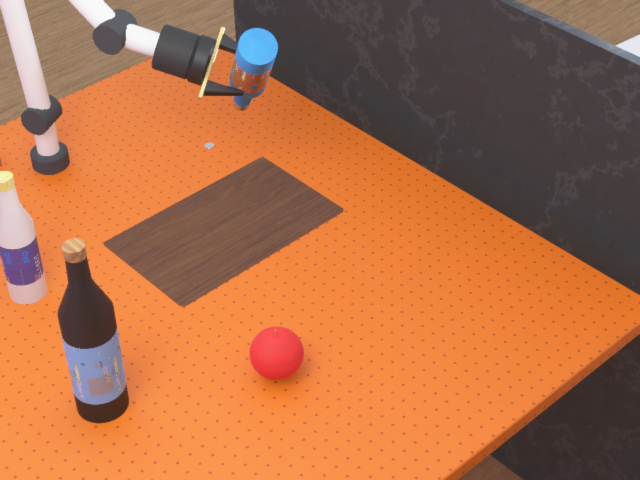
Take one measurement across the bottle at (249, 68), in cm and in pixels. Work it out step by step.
True span ~ 5.7 cm
Edges: (233, 64), (269, 74)
Span in pixels = sqrt((269 - 233)**2 + (74 - 64)**2) = 37 px
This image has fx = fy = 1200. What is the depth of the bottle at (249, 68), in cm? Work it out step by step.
Distance = focal length * true span / span in pixels = 1200 * 5.7 / 37 = 184.9 cm
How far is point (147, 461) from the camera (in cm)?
167.0
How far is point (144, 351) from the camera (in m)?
1.835
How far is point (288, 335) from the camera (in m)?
1.757
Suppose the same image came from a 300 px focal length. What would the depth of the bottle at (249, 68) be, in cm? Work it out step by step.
Distance = focal length * true span / span in pixels = 300 * 5.7 / 37 = 46.2 cm
